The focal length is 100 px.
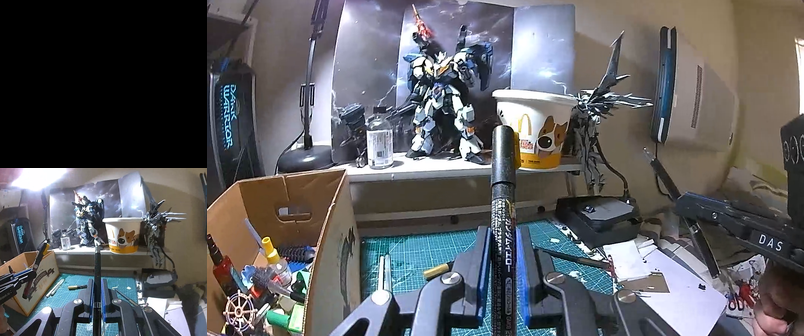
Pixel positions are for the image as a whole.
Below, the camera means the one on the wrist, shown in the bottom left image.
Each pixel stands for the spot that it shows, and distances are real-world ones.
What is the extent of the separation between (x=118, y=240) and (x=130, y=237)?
4.7 cm

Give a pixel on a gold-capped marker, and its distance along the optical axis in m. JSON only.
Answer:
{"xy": [78, 287], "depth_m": 0.427}

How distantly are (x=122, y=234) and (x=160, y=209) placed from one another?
1.126ft

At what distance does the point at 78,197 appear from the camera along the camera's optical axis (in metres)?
0.507

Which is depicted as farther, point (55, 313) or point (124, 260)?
point (124, 260)

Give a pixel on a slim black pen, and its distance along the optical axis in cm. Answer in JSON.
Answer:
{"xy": [97, 269], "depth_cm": 13.4}

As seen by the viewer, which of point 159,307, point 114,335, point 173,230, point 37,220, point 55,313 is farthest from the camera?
point 37,220

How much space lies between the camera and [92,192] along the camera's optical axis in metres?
0.532

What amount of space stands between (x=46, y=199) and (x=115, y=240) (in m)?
0.542

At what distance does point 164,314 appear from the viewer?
0.247m

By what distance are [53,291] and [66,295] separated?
0.249ft

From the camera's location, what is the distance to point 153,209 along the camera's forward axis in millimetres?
311

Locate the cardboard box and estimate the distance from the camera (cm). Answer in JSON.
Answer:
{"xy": [45, 265], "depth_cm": 41.8}

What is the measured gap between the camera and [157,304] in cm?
29.2

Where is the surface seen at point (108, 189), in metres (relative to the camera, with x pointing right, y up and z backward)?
(0.035, 0.373, -0.508)

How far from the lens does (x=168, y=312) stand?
0.250m

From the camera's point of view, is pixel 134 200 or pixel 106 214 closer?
pixel 134 200

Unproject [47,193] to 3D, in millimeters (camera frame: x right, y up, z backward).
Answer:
(-354, 390, -497)

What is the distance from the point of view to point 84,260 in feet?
1.948

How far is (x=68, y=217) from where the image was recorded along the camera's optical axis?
57.3 centimetres
